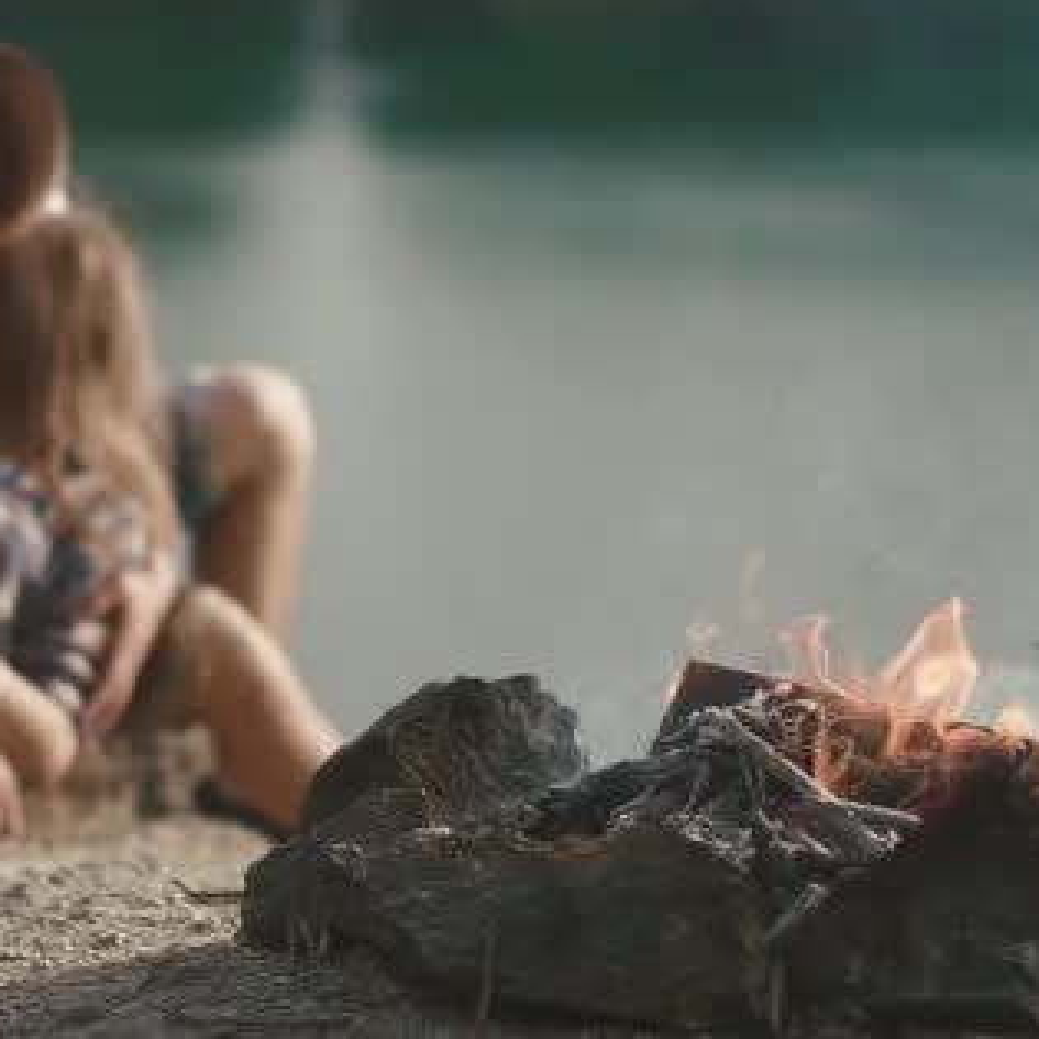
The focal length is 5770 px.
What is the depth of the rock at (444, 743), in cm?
565.2
